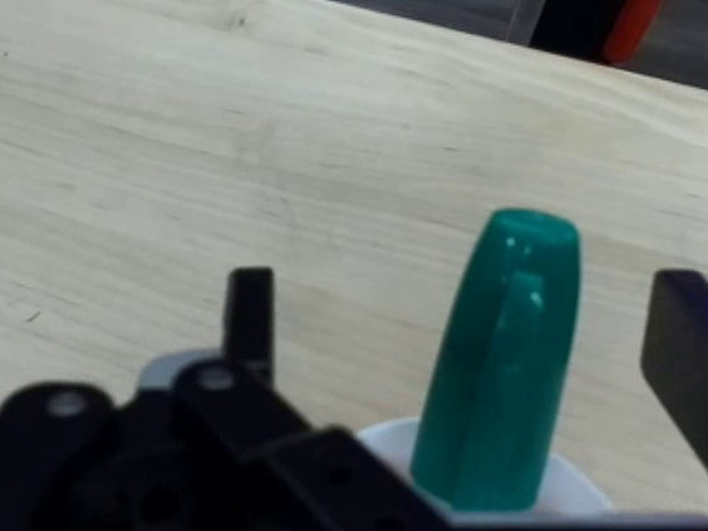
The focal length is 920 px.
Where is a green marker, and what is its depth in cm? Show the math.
Pixel: (500, 372)
Edge pixels: (440, 348), (565, 375)
Size in pixels = √((565 − 440)² + (375 − 348)²) = 128 px
Physical size ≈ 2.0 cm
Distance = focal length × physical size ÷ size in pixels = 920 × 2.0 ÷ 128 = 14.4 cm
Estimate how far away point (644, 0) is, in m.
0.594
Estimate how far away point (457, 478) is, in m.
0.149
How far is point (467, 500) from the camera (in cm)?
15.0
